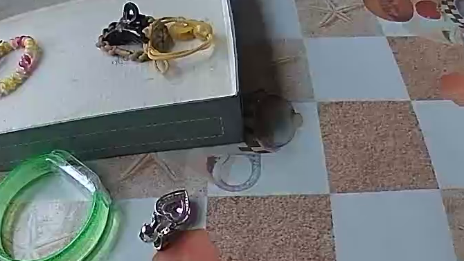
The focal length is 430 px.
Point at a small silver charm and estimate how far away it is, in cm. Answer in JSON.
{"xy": [174, 206], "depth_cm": 21.7}
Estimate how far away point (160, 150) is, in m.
0.243
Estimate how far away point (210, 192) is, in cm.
22.4
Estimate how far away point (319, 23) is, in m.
0.288
